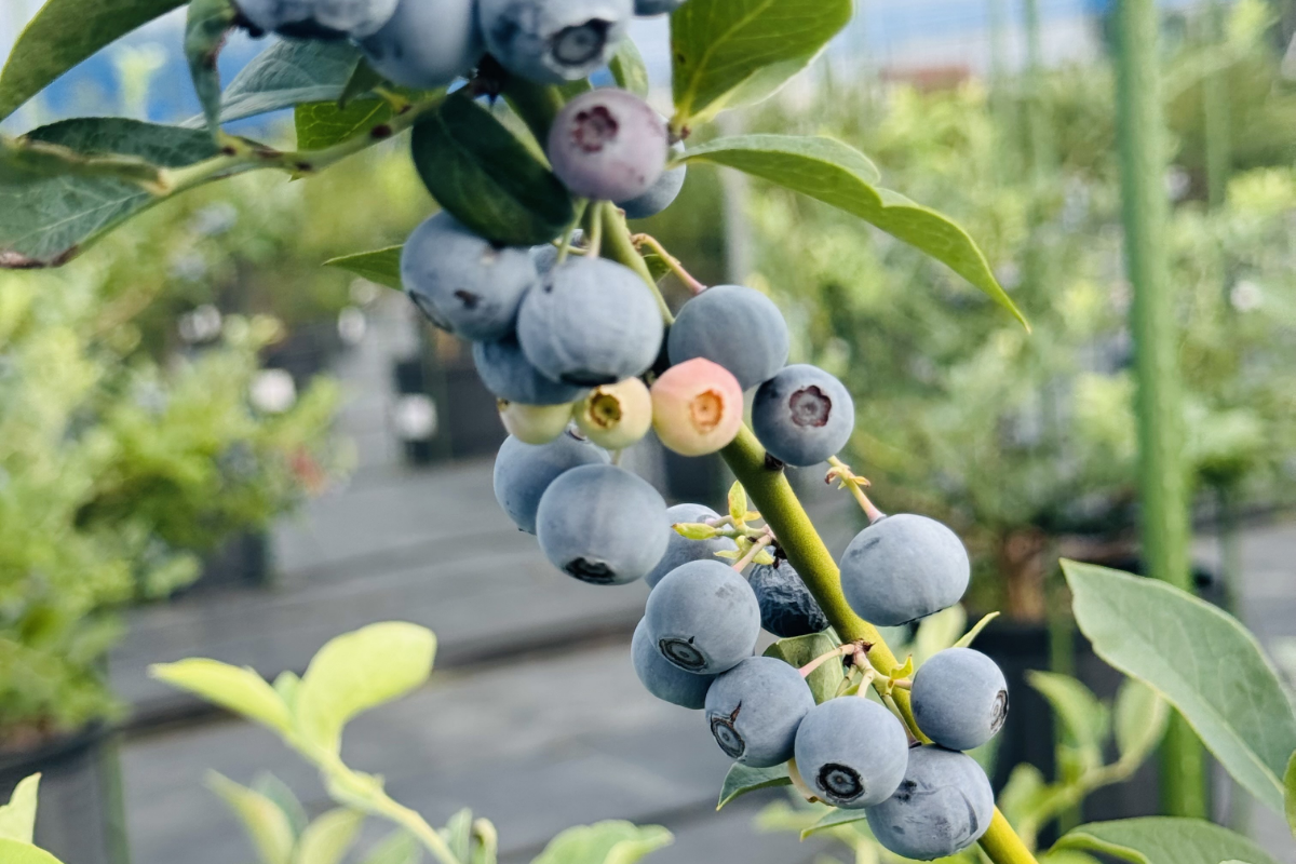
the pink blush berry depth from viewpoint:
22.0 cm
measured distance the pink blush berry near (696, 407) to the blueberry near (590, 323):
2.0 cm
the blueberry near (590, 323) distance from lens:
20.8 cm
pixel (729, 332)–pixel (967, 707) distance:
5.9 cm
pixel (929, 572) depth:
25.0 cm
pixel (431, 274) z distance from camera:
21.3 cm
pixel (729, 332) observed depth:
23.3 cm
